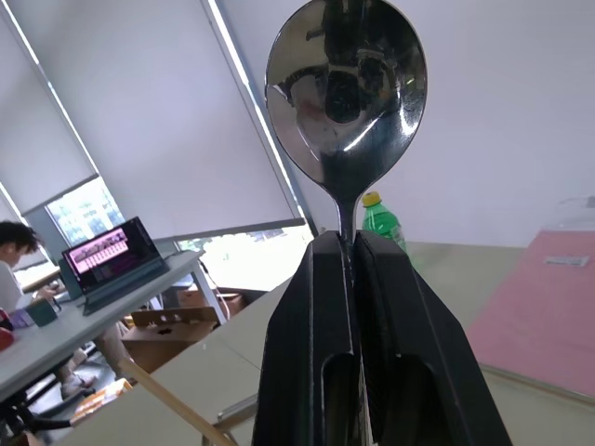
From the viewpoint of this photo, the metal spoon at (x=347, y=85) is 105 mm away.
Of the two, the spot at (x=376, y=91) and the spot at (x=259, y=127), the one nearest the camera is the spot at (x=376, y=91).
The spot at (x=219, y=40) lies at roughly 1051 mm from the camera.
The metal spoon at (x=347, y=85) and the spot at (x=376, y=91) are 9 mm apart.
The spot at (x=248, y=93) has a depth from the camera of 1081 mm.
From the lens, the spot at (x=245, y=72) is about 1057 mm away.
